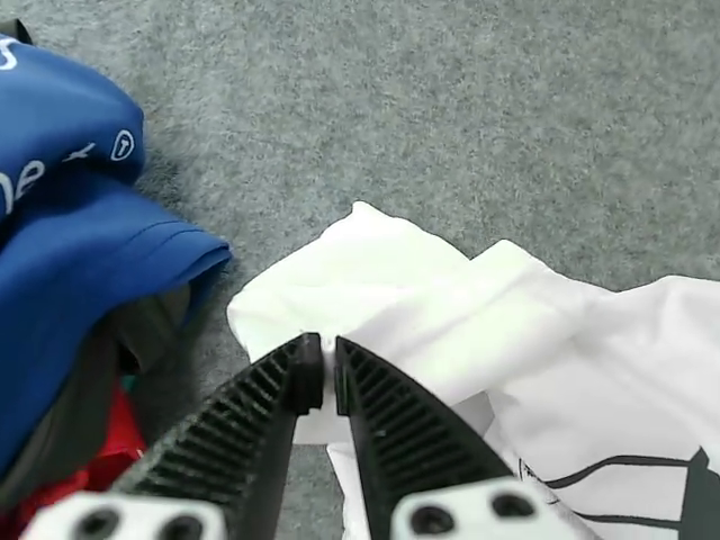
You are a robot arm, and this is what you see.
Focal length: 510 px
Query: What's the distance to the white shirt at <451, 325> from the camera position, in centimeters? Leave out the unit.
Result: 17.0
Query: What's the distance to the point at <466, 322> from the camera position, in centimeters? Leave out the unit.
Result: 17.0
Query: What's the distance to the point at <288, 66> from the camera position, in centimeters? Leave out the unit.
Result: 24.2
